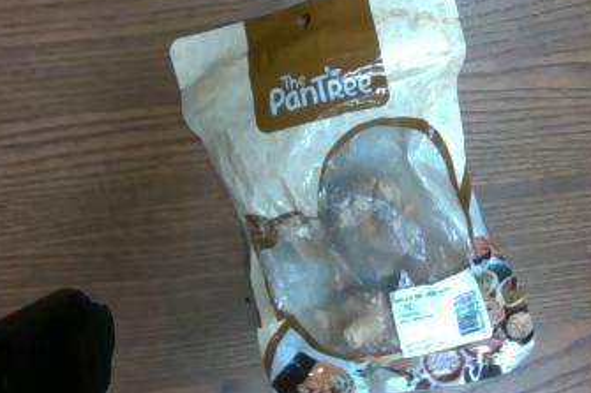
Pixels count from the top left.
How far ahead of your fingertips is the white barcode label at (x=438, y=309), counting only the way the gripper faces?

About 16 centimetres.

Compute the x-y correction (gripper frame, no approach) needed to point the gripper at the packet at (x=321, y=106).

3 centimetres left; 5 centimetres down.

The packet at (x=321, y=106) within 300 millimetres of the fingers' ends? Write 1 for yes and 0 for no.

1

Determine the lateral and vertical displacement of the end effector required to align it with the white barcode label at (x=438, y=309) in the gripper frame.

3 centimetres right; 15 centimetres down.

